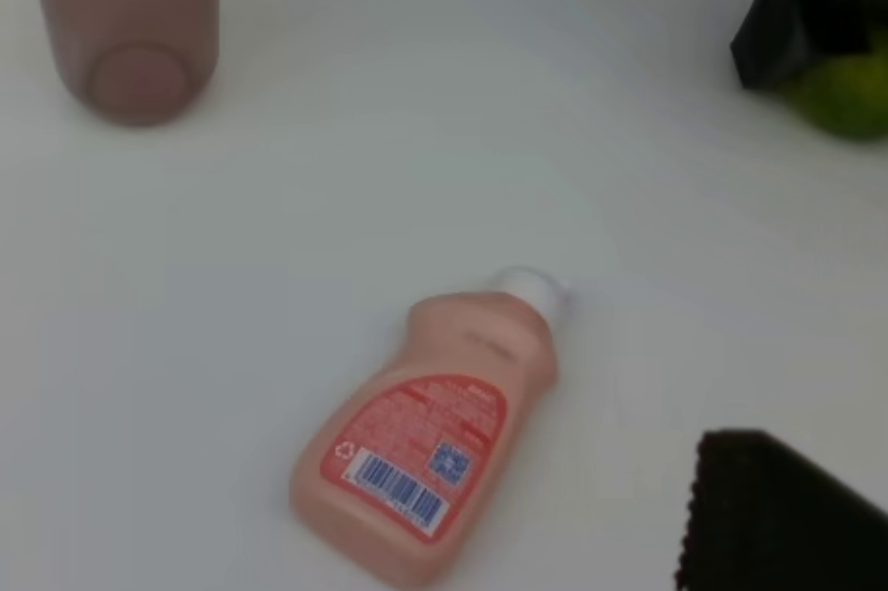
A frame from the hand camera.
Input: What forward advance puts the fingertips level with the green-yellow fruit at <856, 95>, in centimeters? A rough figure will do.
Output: About 33 cm
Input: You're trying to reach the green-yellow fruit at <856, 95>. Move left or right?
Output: Right
